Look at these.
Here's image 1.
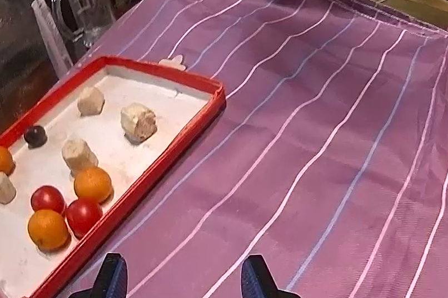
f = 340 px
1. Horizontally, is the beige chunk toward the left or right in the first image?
left
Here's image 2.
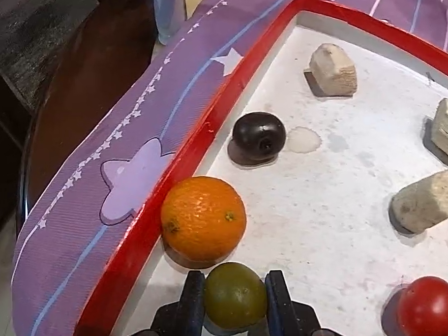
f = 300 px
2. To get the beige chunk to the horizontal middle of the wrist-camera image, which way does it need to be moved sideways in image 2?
left
